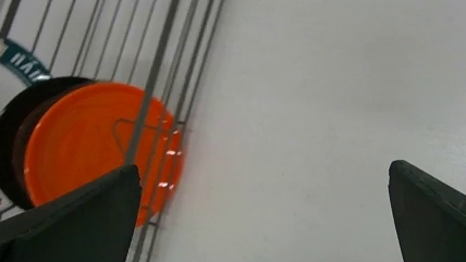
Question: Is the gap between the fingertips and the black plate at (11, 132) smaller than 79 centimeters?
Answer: yes

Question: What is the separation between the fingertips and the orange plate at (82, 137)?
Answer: about 30.3 centimeters

